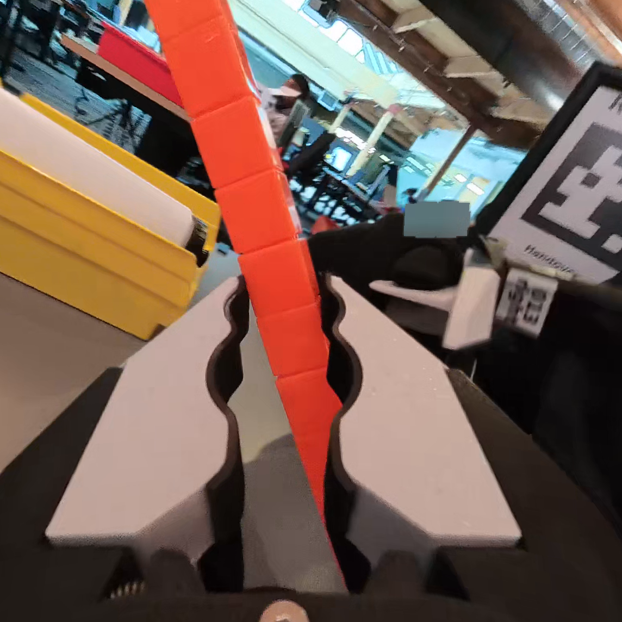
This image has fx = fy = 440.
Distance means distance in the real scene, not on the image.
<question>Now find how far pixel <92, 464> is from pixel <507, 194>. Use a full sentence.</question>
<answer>The Euclidean distance from pixel <507, 194> to pixel <92, 464> measures 732 mm.</answer>
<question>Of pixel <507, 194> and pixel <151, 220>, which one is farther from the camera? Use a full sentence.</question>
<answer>Out of pixel <151, 220> and pixel <507, 194>, the one further from the camera is pixel <507, 194>.</answer>
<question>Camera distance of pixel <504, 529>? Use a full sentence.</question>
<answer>The camera is separated from pixel <504, 529> by 64 mm.</answer>
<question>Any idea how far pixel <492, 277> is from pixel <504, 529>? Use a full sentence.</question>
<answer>Between pixel <492, 277> and pixel <504, 529>, the distance is 154 mm.</answer>
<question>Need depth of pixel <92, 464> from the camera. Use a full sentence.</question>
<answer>Looking through the camera, pixel <92, 464> is about 70 mm away.</answer>
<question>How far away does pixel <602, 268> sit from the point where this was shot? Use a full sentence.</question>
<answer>The z-distance from the camera to pixel <602, 268> is 624 mm.</answer>
